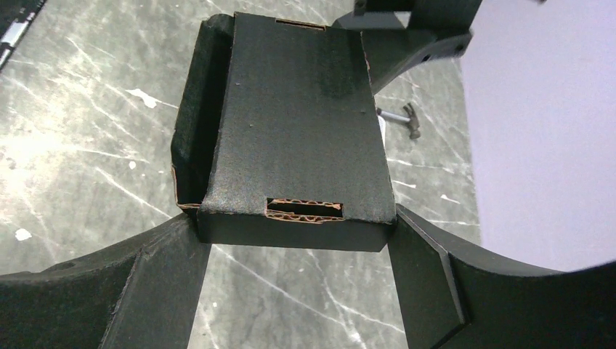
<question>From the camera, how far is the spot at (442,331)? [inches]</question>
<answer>Roughly 3.4 in</answer>
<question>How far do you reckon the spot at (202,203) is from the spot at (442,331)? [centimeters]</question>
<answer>Roughly 8.6 cm</answer>
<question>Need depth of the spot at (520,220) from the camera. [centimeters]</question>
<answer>Roughly 53.1 cm</answer>
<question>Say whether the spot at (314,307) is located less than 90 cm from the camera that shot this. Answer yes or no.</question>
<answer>Yes</answer>
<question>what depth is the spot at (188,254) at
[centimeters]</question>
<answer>Roughly 11.6 cm</answer>
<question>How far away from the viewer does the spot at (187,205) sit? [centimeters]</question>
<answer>Roughly 11.4 cm</answer>
